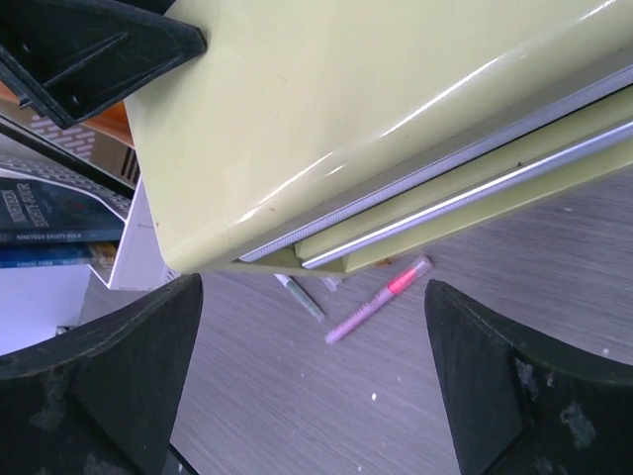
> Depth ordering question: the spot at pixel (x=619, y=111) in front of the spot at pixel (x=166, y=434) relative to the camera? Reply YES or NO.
NO
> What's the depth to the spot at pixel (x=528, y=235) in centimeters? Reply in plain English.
Estimated at 29.4 cm.
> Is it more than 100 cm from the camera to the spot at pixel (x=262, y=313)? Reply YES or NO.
NO
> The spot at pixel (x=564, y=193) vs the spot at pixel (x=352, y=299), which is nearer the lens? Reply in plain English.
It's the spot at pixel (x=564, y=193).
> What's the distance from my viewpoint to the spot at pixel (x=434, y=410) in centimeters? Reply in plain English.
Close to 32.2 cm.
